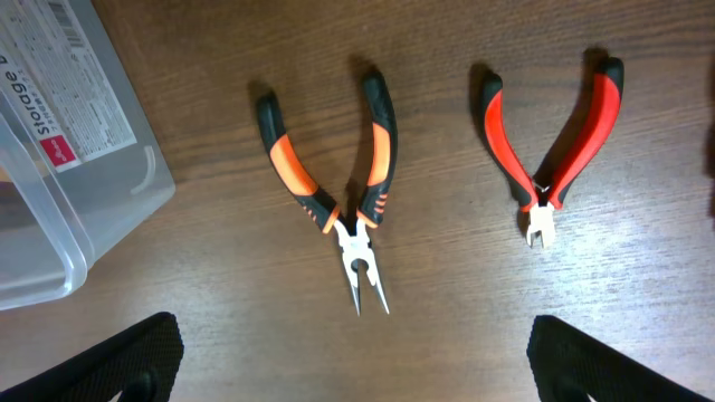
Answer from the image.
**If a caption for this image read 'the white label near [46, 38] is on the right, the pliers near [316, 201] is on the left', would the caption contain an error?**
yes

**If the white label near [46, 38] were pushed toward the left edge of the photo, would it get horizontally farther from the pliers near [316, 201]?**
yes

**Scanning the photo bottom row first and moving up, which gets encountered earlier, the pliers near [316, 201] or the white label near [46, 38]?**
the pliers

